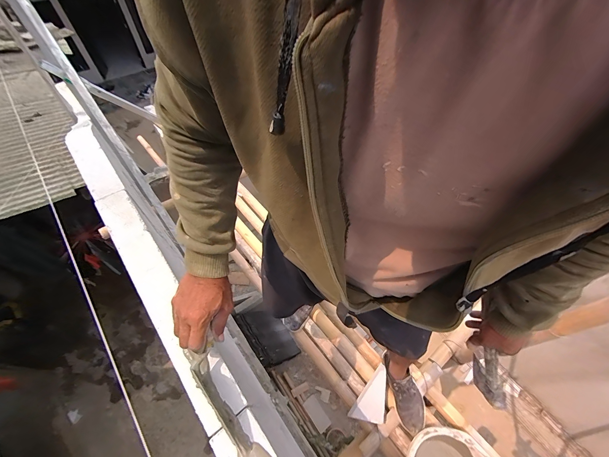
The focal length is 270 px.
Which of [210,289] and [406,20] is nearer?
[406,20]

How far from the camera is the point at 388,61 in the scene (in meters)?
0.147

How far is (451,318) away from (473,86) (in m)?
0.226

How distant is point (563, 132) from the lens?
0.148 metres

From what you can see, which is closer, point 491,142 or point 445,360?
point 491,142

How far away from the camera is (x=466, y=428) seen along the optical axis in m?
1.055

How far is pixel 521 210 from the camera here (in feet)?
0.553

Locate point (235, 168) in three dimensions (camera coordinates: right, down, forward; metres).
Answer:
(-0.110, -0.095, 0.425)

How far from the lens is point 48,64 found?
1.094 m

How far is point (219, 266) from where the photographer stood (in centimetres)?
45.4

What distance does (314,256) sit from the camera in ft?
0.910

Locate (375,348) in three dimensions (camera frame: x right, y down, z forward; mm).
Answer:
(315, 534, 1186)

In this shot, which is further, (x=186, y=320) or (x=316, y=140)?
(x=186, y=320)

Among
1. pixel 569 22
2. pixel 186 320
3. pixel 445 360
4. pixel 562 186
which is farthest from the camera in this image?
pixel 445 360

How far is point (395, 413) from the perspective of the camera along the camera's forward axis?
3.436 ft

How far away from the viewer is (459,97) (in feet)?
0.495

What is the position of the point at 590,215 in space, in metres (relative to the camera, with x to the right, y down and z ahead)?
(0.143, -0.006, 0.133)

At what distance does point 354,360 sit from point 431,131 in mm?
1197

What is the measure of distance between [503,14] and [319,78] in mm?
89

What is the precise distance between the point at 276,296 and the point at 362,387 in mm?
673

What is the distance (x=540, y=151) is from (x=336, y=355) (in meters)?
1.193

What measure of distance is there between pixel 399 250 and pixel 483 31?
0.663 feet

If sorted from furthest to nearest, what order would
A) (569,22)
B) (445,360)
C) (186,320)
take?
(445,360)
(186,320)
(569,22)
